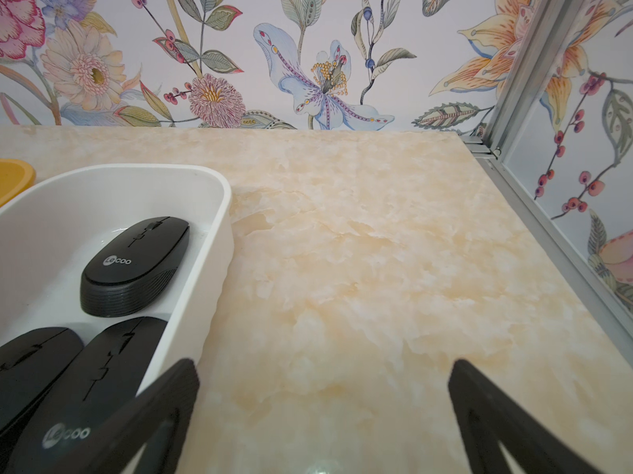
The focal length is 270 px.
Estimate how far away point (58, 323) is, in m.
0.200
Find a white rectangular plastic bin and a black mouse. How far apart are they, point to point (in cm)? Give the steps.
White rectangular plastic bin: at (21, 257), depth: about 20.6 cm
Black mouse: at (127, 273), depth: about 19.6 cm
Difference across the image: about 9.0 cm
Depth difference = 20.6 - 19.6 = 1.0 cm
Distance = sqrt(difference across the image^2 + depth difference^2) = sqrt(9.0^2 + 1.0^2) = 9.1 cm
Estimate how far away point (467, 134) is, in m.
0.470
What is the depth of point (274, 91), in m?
0.427
